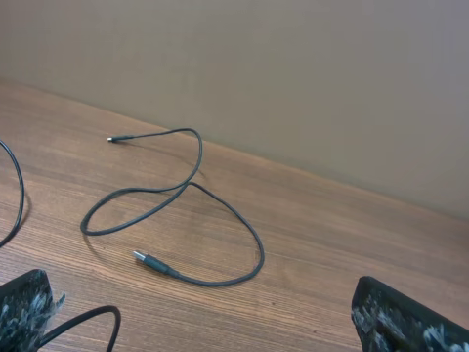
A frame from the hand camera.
the small plug at column 149, row 260 L/R of the jaws: left
remaining TCP advance to the small plug at column 149, row 260 (centimeters): 17.7
